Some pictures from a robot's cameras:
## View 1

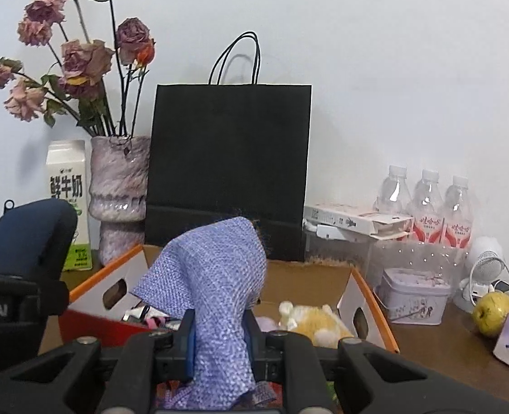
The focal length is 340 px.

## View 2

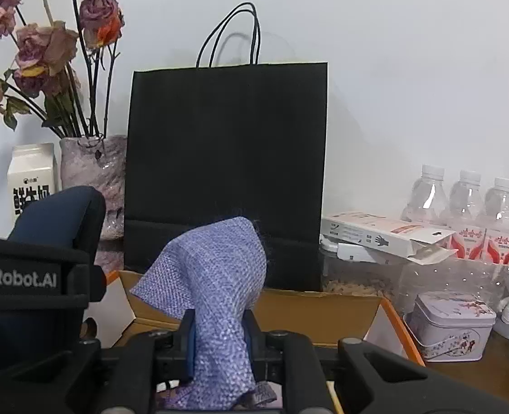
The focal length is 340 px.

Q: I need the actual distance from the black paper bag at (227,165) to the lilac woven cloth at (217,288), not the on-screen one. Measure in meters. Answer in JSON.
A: {"result_m": 0.275}
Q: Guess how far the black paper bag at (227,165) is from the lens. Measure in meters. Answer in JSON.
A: {"result_m": 0.393}
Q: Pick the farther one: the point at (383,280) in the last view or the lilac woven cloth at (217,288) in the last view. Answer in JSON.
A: {"result": "point at (383,280) in the last view"}
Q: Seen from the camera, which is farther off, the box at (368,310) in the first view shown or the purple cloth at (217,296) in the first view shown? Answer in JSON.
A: {"result": "box"}
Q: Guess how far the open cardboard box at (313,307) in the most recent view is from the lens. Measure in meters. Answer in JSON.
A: {"result_m": 0.372}
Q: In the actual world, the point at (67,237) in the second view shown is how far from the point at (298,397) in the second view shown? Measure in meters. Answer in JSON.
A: {"result_m": 0.143}
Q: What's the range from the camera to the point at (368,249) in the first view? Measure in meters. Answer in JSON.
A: {"result_m": 0.485}
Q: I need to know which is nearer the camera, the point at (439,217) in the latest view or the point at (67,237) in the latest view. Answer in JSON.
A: {"result": "point at (67,237) in the latest view"}
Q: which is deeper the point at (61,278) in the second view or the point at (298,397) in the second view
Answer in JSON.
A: {"result": "point at (61,278) in the second view"}
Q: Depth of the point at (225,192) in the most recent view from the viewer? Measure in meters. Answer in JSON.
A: {"result_m": 0.397}
